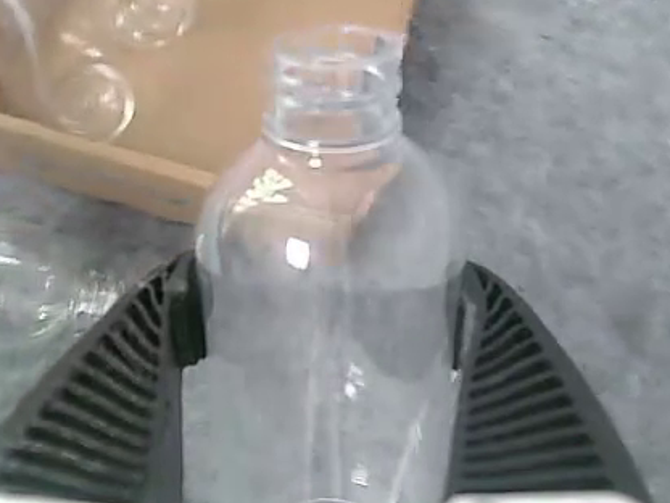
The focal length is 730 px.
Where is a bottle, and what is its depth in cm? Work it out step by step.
Position in the image: (327, 252)
Endpoints: (203, 287), (453, 287)
Apparent size = 453 - 203 = 250 px
Actual size: about 4.3 cm
Depth = focal length * actual size / apparent size = 730 * 4.3 / 250 = 12.6 cm
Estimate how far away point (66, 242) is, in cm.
27.5
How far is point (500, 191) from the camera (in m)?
0.28
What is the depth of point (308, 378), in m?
0.13
